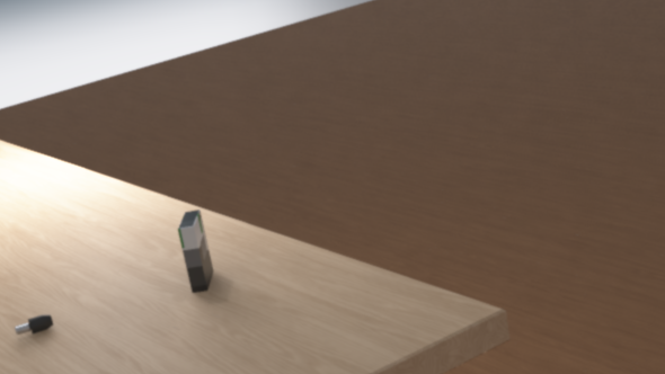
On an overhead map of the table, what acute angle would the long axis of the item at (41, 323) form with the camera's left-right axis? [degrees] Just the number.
23
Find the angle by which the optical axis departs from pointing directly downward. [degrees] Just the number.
73
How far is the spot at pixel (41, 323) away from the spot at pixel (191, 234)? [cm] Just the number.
16
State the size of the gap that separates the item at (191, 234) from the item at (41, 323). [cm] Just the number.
13
